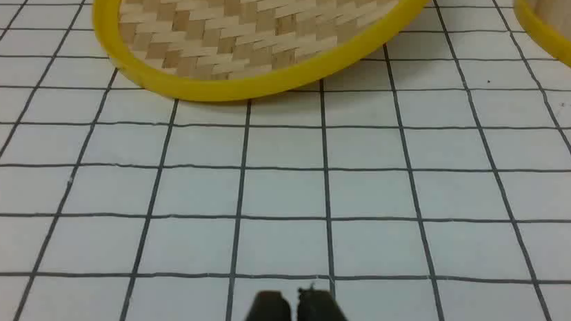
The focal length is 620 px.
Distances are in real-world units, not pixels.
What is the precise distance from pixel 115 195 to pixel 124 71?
117 millimetres

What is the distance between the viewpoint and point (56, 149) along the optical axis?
370 millimetres

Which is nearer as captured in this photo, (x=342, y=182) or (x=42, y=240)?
(x=42, y=240)

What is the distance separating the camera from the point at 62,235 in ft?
1.04

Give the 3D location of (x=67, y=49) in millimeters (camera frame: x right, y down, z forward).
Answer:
(-160, -81, 458)

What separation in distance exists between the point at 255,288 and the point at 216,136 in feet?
0.39

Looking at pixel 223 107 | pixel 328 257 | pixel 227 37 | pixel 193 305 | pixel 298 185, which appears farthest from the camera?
pixel 227 37

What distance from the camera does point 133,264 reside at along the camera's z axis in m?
0.30

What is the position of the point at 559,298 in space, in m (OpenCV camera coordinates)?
(0.126, 0.064, 0.287)

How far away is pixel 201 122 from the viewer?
39.0 centimetres

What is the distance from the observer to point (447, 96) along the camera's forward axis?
0.41m

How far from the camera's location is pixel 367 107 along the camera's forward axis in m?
0.40

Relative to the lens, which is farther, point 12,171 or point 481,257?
point 12,171

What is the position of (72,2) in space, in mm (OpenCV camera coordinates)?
(-174, -130, 516)

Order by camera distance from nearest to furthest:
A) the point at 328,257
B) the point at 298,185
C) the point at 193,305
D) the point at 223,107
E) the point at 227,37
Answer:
the point at 193,305
the point at 328,257
the point at 298,185
the point at 223,107
the point at 227,37

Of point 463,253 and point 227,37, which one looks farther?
point 227,37

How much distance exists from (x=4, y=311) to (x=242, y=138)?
0.16 metres

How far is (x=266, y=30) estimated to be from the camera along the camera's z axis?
1.463ft

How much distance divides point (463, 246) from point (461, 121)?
0.347ft

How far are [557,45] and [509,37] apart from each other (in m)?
0.04

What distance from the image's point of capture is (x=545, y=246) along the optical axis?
1.023 ft

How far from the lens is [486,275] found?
0.30m

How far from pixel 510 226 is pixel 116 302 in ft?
0.66
